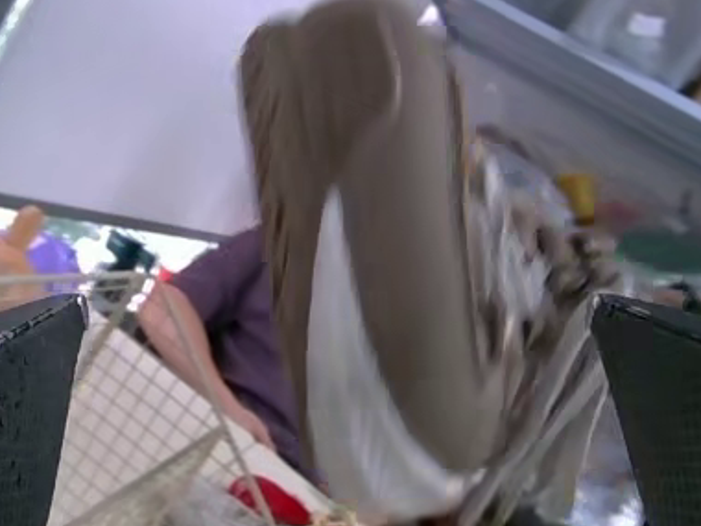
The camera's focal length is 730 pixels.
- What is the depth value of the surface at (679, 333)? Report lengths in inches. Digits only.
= 3.4
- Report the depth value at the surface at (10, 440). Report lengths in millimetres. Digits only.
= 73
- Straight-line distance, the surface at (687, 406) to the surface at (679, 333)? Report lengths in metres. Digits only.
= 0.008
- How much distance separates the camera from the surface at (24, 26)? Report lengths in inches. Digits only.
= 39.0
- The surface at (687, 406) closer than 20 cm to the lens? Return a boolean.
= true
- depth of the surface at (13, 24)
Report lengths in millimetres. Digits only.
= 973
